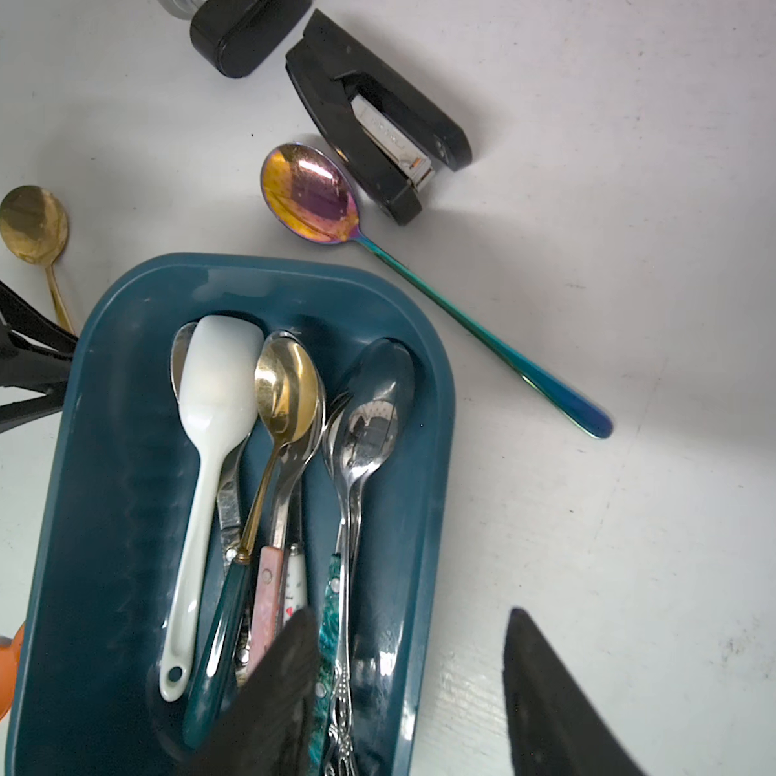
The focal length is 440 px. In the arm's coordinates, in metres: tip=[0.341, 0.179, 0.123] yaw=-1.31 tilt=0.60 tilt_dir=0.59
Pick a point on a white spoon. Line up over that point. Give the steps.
White spoon: pixel (217, 405)
Spot straight below the gripper: (433, 559)
Gap right in the image ≈ -0.112 m
Gap up in the image ≈ 0.053 m
Image right, in the arm's axes = (cos(yaw), sin(yaw)) = (cos(-1.31), sin(-1.31)) = (0.258, -0.966)
Image up, in the arm's axes = (-sin(yaw), cos(yaw)) = (0.966, 0.258)
Move = gap right × image right + gap up × image up = -0.112 × (0.258, -0.966) + 0.053 × (0.966, 0.258) = (0.022, 0.122) m
Target = tip + move = (0.341, 0.179) + (0.022, 0.122) = (0.363, 0.301) m
Length of the move = √(0.022² + 0.122²) = 0.124 m
Lined up before the move (within 0.02 m)? 0.124 ≥ 0.02, so no
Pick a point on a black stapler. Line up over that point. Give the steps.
Black stapler: pixel (385, 127)
Spot straight below the gripper: (433, 559)
Gap right in the image ≈ -0.028 m
Gap up in the image ≈ 0.176 m
Image right, in the arm's axes = (cos(yaw), sin(yaw)) = (cos(-1.31), sin(-1.31)) = (0.258, -0.966)
Image up, in the arm's axes = (-sin(yaw), cos(yaw)) = (0.966, 0.258)
Move = gap right × image right + gap up × image up = -0.028 × (0.258, -0.966) + 0.176 × (0.966, 0.258) = (0.163, 0.072) m
Target = tip + move = (0.341, 0.179) + (0.163, 0.072) = (0.504, 0.251) m
Length of the move = √(0.163² + 0.072²) = 0.178 m
Lined up before the move (within 0.02 m)? 0.178 ≥ 0.02, so no
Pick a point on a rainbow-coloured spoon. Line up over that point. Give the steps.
Rainbow-coloured spoon: pixel (308, 192)
Spot straight below the gripper: (433, 559)
Gap right in the image ≈ -0.069 m
Gap up in the image ≈ 0.153 m
Image right, in the arm's axes = (cos(yaw), sin(yaw)) = (cos(-1.31), sin(-1.31)) = (0.258, -0.966)
Image up, in the arm's axes = (-sin(yaw), cos(yaw)) = (0.966, 0.258)
Move = gap right × image right + gap up × image up = -0.069 × (0.258, -0.966) + 0.153 × (0.966, 0.258) = (0.130, 0.106) m
Target = tip + move = (0.341, 0.179) + (0.130, 0.106) = (0.471, 0.285) m
Length of the move = √(0.130² + 0.106²) = 0.168 m
Lined up before the move (within 0.02 m)? 0.168 ≥ 0.02, so no
